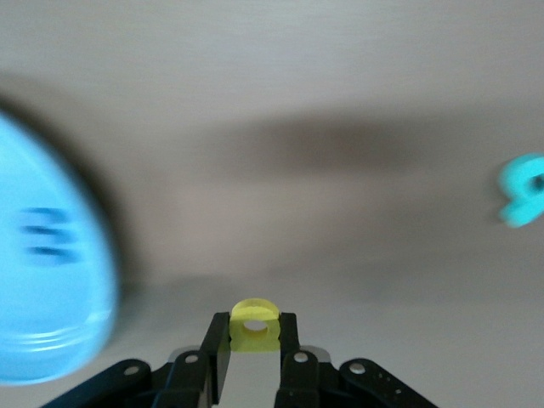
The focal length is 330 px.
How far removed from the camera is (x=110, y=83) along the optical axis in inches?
6.53

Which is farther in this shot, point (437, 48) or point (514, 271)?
point (514, 271)

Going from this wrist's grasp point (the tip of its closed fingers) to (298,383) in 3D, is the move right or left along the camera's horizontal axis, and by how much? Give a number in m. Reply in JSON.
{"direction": "right", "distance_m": 0.017}

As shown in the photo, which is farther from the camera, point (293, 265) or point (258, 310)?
point (293, 265)

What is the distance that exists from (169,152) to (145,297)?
9.8 cm

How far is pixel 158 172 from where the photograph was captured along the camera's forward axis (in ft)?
0.59

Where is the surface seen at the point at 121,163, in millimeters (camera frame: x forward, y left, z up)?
(180, 84, 24)

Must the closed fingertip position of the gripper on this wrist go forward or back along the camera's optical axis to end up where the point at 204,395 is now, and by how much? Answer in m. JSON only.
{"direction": "back", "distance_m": 0.063}

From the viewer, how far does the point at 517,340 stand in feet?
0.63

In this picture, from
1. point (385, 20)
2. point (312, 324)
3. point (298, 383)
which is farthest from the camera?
point (312, 324)

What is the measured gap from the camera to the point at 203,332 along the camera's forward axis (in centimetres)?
21.8

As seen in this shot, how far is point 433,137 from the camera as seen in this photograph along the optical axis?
0.16m

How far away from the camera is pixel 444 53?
0.14m

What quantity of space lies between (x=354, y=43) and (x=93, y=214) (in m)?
0.15

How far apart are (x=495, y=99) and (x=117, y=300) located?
0.794ft

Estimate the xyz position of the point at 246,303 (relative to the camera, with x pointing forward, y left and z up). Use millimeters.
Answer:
(149, 13, -43)

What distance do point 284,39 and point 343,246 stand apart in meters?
0.11

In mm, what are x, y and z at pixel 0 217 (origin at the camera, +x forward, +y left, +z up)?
(195, 164, -6)

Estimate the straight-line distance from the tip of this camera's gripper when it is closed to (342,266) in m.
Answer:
0.06

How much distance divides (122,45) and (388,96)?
0.13 metres

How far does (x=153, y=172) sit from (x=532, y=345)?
0.791 feet

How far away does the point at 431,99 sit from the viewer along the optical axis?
0.499ft

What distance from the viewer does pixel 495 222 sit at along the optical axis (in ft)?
0.56

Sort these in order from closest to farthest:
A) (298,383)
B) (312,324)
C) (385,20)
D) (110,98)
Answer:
(298,383), (385,20), (110,98), (312,324)

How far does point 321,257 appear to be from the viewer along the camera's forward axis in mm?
188

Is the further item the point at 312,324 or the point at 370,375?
the point at 312,324

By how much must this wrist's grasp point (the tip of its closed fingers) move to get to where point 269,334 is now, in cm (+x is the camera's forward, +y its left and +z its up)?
(-1.6, -0.8, 0.5)
